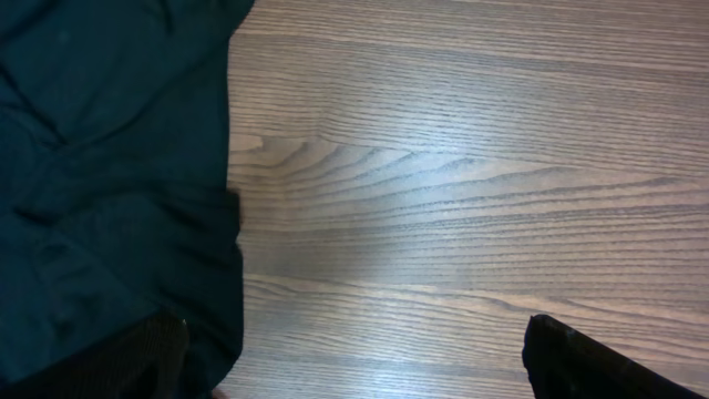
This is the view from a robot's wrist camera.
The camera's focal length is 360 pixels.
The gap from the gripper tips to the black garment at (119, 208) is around 284 mm.
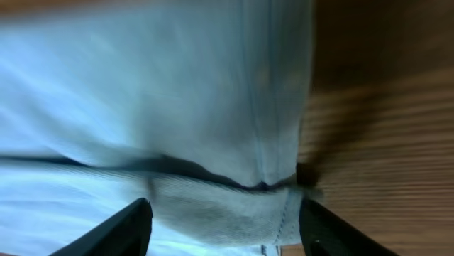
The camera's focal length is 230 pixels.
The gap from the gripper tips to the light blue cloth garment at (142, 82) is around 60 mm.
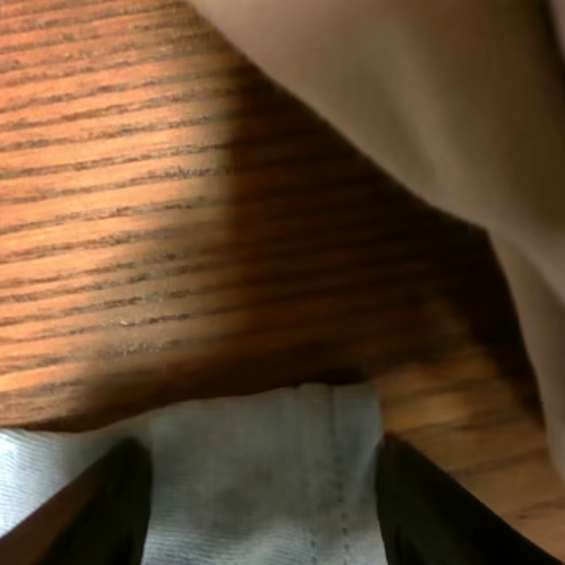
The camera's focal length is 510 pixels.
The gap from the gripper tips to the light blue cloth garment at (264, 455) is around 2 mm.
